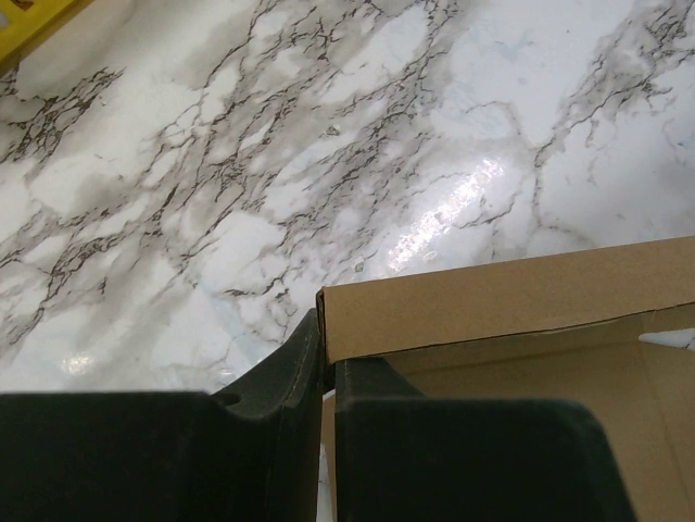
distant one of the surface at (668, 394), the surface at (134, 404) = The surface at (668, 394).
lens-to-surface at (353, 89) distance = 8.5 inches.
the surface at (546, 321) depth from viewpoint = 3.9 inches.
